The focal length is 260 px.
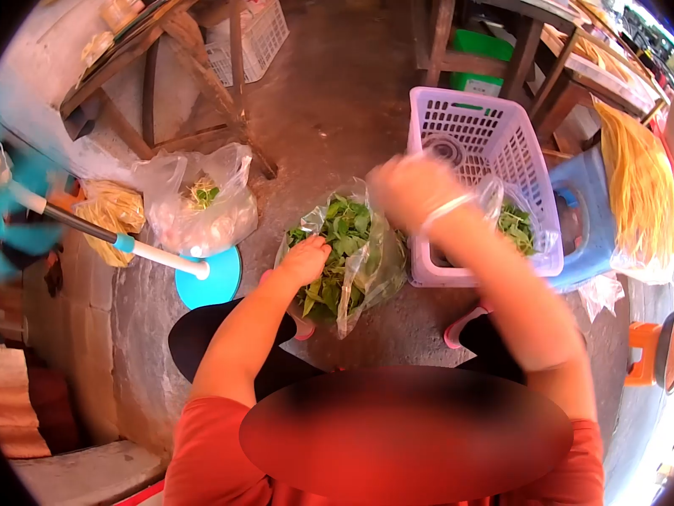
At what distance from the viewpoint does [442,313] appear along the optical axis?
0.686m

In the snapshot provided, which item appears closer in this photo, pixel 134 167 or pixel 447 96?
pixel 447 96

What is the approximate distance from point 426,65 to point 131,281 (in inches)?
49.65

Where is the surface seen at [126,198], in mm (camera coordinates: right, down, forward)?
(-790, -204, 713)

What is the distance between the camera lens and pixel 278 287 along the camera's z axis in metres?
0.409

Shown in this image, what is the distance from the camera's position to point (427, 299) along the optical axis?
0.701 metres

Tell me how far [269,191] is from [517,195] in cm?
73.4

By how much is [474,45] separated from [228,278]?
1.156 metres

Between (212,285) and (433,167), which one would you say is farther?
(212,285)

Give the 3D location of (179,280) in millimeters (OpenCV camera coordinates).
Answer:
(-549, 95, 779)

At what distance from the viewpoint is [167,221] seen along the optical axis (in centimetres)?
65.7

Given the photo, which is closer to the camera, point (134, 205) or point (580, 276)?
point (580, 276)

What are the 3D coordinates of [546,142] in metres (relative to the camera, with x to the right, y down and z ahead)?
(0.884, -0.471, 0.753)

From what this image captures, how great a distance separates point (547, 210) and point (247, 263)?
851 mm

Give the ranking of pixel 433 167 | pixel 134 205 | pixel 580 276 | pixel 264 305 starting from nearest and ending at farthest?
pixel 433 167 < pixel 264 305 < pixel 580 276 < pixel 134 205

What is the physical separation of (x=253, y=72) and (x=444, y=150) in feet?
3.023

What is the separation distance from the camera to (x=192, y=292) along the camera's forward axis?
0.772m

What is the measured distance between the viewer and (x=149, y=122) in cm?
66.9

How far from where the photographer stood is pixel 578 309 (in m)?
0.609

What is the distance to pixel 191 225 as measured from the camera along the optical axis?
62.3 cm

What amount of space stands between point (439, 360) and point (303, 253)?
1.628ft

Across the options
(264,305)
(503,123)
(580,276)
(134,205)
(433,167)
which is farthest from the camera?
(134,205)

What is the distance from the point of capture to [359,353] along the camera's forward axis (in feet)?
2.288
